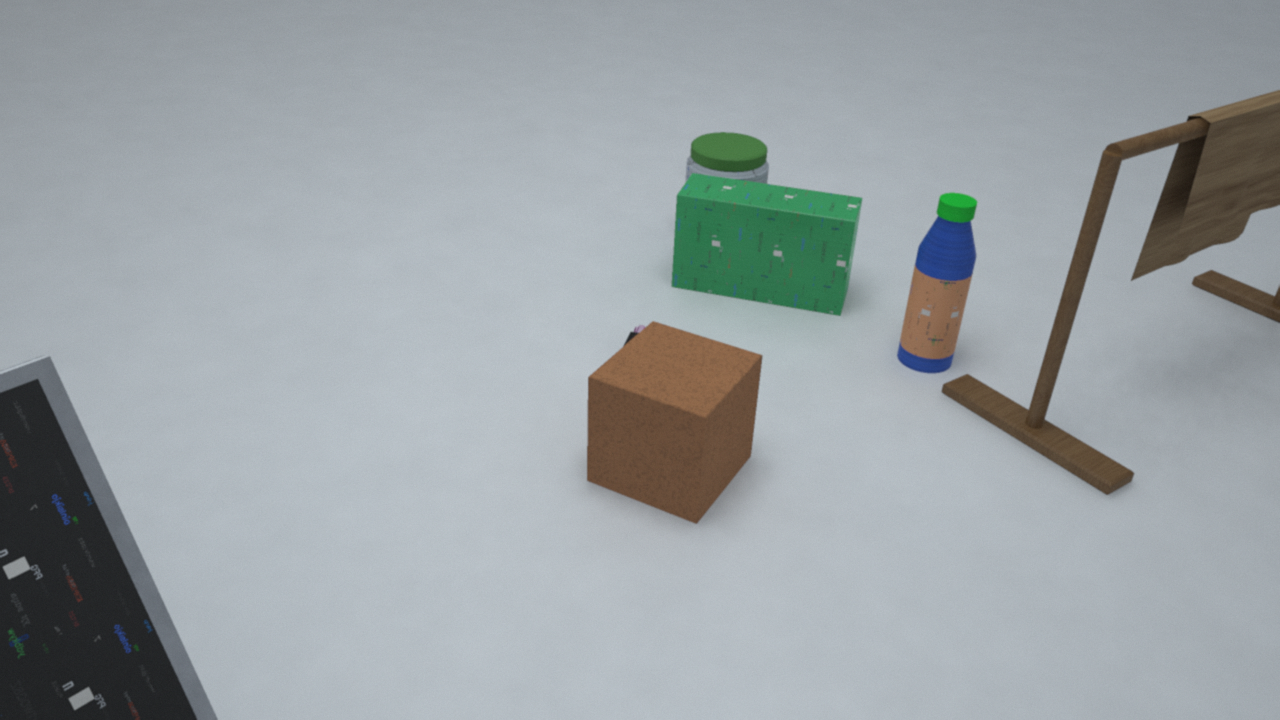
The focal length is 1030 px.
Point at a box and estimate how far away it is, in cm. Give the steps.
Location: (765, 242)
Edge pixels: (675, 228), (852, 257)
Size in the image = sqrt((852 - 675)^2 + (257 - 228)^2) = 179 px
Real size ≈ 16.8 cm
Distance = focal length * real size / size in the image = 1030 * 16.8 / 179 = 96.7 cm
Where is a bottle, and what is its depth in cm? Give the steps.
Location: (939, 287)
Edge pixels: (920, 371), (960, 193)
Size in the image = sqrt((960 - 920)^2 + (371 - 193)^2) = 182 px
Real size ≈ 15.7 cm
Distance = focal length * real size / size in the image = 1030 * 15.7 / 182 = 88.9 cm
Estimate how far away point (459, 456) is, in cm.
77.7
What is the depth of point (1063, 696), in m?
0.604
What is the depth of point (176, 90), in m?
1.467
